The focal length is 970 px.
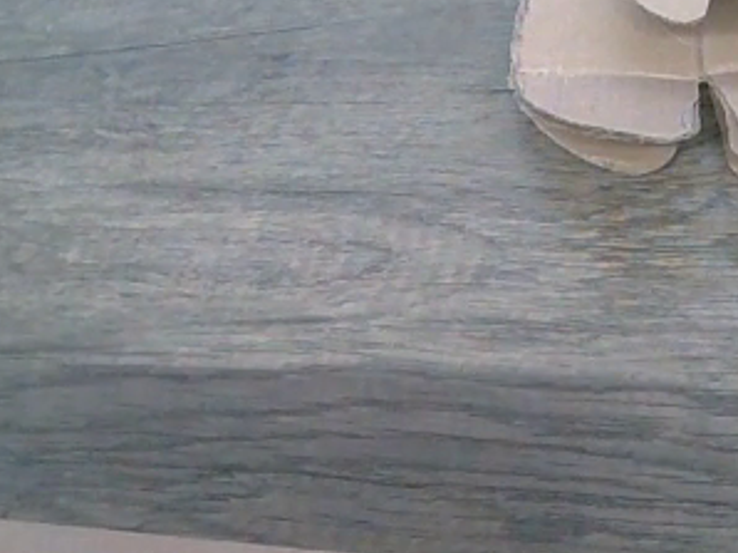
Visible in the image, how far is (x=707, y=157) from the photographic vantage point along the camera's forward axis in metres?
0.285

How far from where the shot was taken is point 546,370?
0.261 meters

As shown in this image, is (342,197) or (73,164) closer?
(342,197)

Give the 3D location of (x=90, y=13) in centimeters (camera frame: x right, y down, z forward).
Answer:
(-11.3, -10.7, 41.8)

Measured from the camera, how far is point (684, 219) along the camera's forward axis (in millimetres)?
276

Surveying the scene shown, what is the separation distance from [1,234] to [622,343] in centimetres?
22.4

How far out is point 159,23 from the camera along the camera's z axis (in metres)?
0.400

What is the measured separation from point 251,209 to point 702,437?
0.165 m

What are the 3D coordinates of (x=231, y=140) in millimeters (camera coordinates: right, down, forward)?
(-47, -47, 350)

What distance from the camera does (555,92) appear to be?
0.946ft

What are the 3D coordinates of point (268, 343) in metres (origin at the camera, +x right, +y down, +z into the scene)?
(-0.029, 0.020, 0.295)

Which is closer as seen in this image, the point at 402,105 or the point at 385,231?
the point at 385,231

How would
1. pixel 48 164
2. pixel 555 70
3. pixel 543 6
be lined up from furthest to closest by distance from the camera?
1. pixel 48 164
2. pixel 543 6
3. pixel 555 70

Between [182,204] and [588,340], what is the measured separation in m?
0.151

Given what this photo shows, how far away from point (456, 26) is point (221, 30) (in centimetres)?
9.5

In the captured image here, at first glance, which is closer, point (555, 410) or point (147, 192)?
point (555, 410)

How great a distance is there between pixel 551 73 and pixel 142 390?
15.8 cm

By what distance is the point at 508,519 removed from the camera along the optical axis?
24.1 cm

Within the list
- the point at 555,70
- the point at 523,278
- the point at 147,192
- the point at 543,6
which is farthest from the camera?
the point at 147,192

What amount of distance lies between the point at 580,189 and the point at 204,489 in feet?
0.464

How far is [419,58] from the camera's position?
346 mm

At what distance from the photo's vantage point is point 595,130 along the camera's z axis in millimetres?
264

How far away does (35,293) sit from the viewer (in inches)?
13.22
